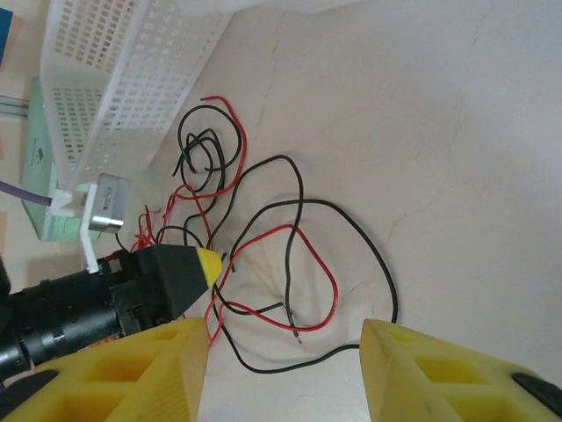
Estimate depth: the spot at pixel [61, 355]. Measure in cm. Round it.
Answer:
22 centimetres
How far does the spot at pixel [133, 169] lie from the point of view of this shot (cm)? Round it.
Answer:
45 centimetres
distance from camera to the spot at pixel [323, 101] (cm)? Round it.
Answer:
27 centimetres
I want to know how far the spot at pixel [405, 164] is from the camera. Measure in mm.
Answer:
226 millimetres
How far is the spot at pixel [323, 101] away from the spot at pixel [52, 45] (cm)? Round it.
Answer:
45 centimetres
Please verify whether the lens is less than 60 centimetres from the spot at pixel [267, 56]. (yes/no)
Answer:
yes
